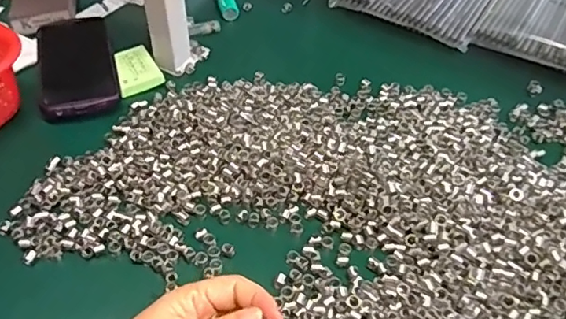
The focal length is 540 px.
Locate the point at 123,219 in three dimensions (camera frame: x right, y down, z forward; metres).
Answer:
(-0.136, 0.051, 0.461)

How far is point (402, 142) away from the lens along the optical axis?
54.1cm

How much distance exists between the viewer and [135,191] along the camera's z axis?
48.0cm

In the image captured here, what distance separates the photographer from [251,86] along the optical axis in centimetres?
58.4

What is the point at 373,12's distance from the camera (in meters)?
0.720

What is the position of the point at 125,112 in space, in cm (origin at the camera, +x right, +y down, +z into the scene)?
(-16.4, -4.8, 56.8)

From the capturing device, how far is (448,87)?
2.066 ft

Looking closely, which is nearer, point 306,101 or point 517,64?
point 306,101

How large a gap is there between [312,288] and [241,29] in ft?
1.284

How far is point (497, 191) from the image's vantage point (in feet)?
1.561

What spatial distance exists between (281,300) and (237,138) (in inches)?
6.60

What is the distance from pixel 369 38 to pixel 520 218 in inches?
12.95

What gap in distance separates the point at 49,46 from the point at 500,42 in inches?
21.06

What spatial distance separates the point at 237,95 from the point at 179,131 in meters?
0.078

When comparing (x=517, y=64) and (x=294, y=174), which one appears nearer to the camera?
(x=294, y=174)

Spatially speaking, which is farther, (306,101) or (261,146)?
(306,101)

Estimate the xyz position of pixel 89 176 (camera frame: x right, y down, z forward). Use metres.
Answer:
(-0.174, 0.015, 0.488)

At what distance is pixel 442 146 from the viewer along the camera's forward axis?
0.537 meters

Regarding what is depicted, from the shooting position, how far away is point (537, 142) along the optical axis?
555 mm

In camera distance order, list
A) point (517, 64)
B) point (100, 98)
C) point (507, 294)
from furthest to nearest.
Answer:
point (517, 64)
point (100, 98)
point (507, 294)

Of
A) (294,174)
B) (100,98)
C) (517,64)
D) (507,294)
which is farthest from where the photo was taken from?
(517,64)

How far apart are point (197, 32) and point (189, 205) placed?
0.910ft

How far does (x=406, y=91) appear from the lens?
23.70 inches
